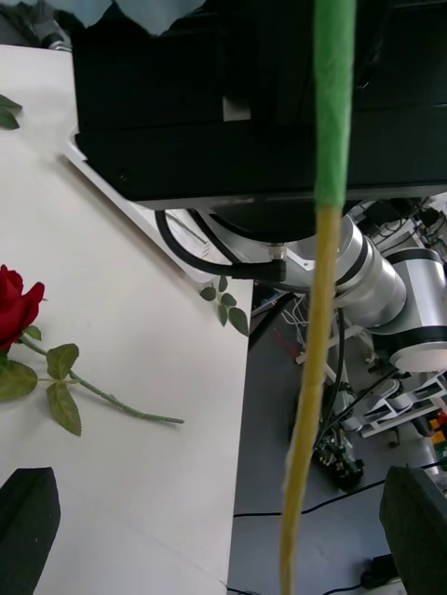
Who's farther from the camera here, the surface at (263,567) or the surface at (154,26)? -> the surface at (263,567)
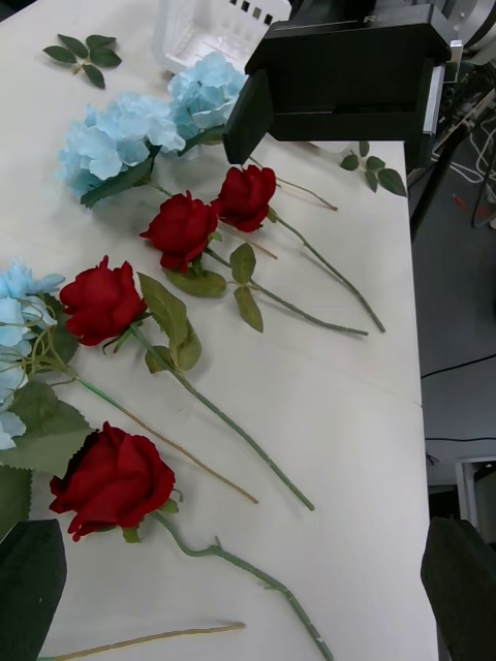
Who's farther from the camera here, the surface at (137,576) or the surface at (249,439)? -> the surface at (249,439)
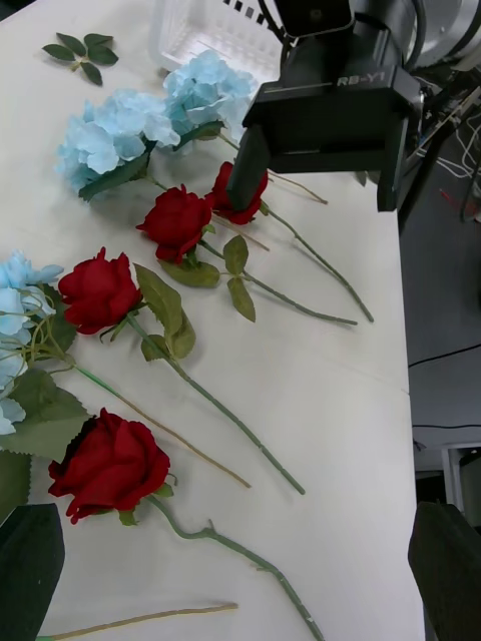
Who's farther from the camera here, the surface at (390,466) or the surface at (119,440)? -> the surface at (390,466)
